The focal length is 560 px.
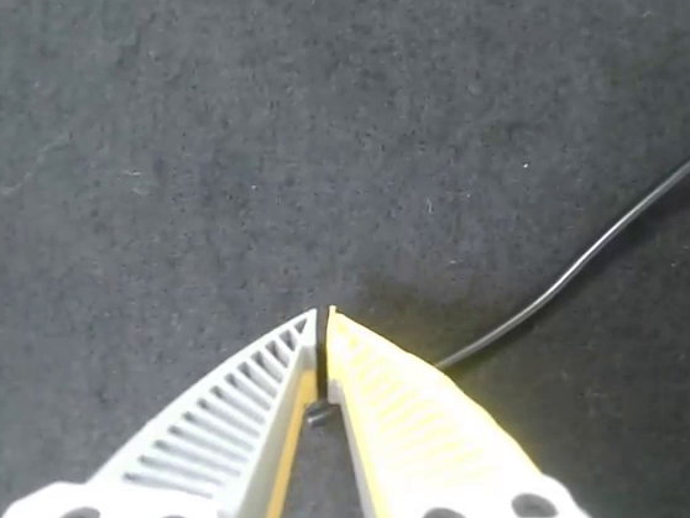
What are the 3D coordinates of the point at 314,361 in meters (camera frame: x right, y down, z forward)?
(-0.006, 0.022, 0.120)

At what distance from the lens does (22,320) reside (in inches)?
5.97

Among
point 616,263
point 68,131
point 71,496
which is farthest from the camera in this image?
point 68,131

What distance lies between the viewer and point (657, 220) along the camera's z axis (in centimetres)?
13.5

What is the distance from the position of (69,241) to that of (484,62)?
12.0 cm

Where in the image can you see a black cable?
(587,257)

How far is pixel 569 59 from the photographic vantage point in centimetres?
14.2

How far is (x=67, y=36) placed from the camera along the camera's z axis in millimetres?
160

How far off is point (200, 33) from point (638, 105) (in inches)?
4.60

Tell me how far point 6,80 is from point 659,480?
198 millimetres

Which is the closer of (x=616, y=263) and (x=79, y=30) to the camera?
(x=616, y=263)

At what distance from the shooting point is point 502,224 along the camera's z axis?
0.458ft

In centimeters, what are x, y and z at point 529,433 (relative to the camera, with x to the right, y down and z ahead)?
(4.3, 4.1, 13.3)

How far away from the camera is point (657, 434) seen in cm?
13.0

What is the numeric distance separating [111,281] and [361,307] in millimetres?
66

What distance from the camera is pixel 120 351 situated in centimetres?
14.7

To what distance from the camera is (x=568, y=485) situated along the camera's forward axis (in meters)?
0.131

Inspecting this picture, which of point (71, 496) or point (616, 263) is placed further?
point (616, 263)
